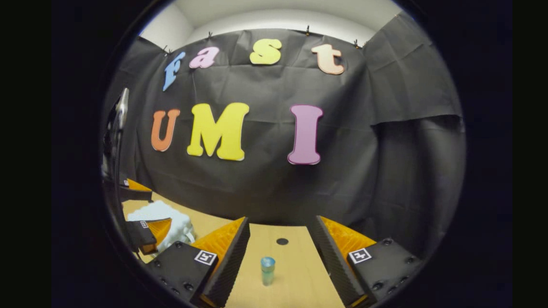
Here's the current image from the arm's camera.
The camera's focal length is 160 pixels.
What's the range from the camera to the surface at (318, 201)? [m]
It's about 0.680 m away.
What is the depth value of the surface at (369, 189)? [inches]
I'd estimate 26.9 in.
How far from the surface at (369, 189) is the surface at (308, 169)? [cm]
37.9 cm
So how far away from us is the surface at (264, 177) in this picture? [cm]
Close to 69.0 cm.
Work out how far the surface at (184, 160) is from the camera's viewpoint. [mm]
About 739 mm from the camera.
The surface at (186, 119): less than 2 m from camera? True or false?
true
